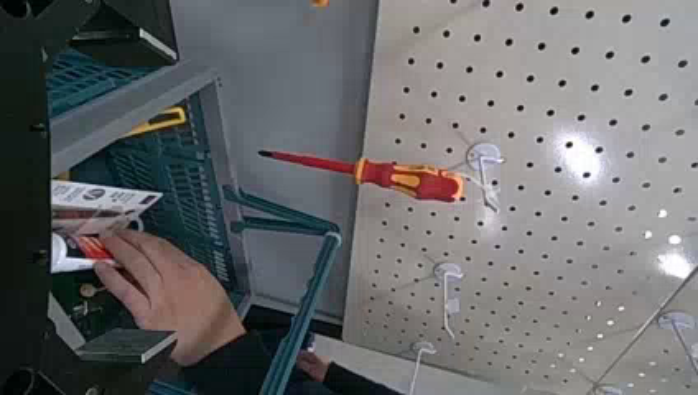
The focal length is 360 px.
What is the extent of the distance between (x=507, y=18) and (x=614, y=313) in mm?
397

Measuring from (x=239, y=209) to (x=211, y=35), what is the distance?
21.6 centimetres

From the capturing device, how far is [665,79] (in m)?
0.32

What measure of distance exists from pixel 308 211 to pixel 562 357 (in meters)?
0.43

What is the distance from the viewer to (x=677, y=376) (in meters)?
0.49

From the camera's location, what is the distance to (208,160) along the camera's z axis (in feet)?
1.13

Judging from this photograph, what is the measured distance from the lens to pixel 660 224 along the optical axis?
0.39 meters

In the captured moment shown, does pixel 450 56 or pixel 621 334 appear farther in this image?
pixel 621 334

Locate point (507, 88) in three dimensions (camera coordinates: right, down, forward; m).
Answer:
(0.154, -0.112, 0.350)

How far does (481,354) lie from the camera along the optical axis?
0.56 metres

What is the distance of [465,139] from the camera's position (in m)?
0.39

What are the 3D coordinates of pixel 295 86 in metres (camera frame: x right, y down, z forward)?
(-0.067, -0.138, 0.427)

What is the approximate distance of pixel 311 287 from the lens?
0.30 m

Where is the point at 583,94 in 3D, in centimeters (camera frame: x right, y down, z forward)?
(22.1, -10.2, 33.7)

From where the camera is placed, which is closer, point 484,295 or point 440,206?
point 440,206

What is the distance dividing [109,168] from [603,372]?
71.3 centimetres

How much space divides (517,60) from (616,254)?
262 millimetres

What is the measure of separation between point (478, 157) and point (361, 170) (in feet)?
0.47

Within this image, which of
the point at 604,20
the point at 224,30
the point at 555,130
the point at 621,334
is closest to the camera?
the point at 604,20

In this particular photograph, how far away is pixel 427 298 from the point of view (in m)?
0.52

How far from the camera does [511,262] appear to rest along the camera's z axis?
45.6 centimetres

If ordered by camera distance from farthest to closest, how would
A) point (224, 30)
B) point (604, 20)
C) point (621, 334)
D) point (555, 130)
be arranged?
1. point (621, 334)
2. point (224, 30)
3. point (555, 130)
4. point (604, 20)
